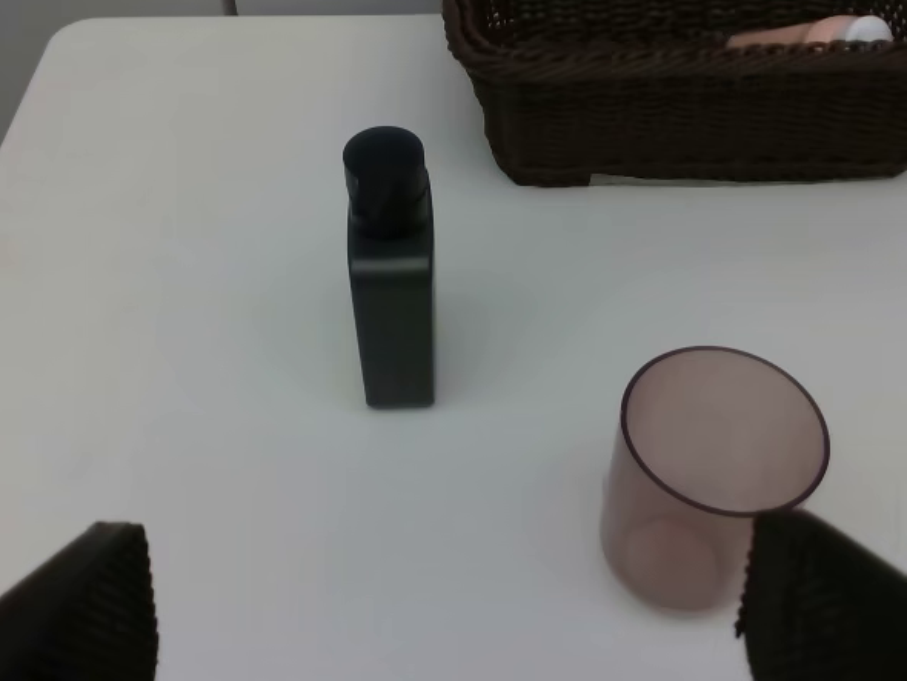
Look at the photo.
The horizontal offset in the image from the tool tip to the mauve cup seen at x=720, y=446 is 11.0 centimetres to the right.
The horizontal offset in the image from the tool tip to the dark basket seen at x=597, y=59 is 8.3 centimetres to the right.
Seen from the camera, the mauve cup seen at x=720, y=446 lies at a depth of 35.4 centimetres.
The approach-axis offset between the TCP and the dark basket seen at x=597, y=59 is 36.2 centimetres.
